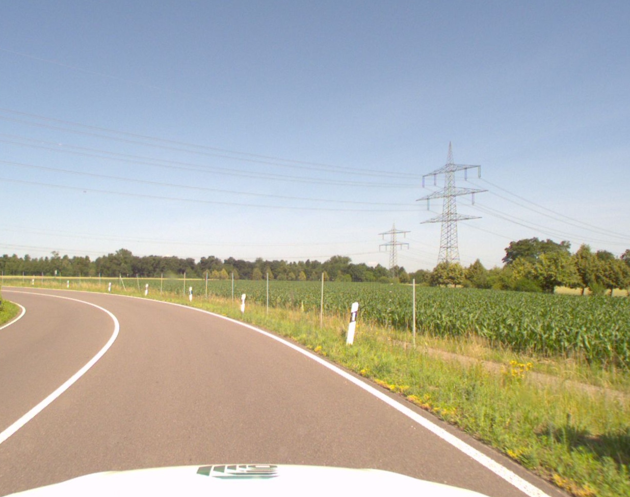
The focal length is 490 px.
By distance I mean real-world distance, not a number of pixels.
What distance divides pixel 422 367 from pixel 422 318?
46.9 ft

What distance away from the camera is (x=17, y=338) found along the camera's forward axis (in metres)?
13.6

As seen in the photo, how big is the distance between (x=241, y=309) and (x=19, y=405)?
592 inches

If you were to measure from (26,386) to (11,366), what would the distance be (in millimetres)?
2439

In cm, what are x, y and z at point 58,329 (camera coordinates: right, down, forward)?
(-900, 278, 1590)

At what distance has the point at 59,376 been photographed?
755 cm

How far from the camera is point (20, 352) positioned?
10.6m

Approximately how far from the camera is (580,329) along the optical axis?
15.9 m

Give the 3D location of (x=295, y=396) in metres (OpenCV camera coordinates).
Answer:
(-0.29, 1.88, 6.27)

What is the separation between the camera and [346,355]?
920cm

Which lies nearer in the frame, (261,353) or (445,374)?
(445,374)

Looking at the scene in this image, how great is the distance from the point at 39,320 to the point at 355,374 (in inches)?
702

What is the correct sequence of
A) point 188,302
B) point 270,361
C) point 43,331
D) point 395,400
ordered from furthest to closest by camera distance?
point 188,302 → point 43,331 → point 270,361 → point 395,400

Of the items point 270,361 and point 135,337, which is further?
point 135,337

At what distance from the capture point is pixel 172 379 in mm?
7229

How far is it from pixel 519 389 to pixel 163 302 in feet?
85.2

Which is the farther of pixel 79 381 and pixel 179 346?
pixel 179 346

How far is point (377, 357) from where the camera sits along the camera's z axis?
26.8 feet

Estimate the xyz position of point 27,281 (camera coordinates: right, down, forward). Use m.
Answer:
(-38.38, 4.26, 60.04)

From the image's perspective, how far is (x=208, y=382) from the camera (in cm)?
716

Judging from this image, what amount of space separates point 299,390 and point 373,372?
59.5 inches

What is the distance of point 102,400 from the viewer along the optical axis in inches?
238

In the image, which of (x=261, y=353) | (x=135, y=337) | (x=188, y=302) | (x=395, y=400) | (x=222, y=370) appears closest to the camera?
(x=395, y=400)
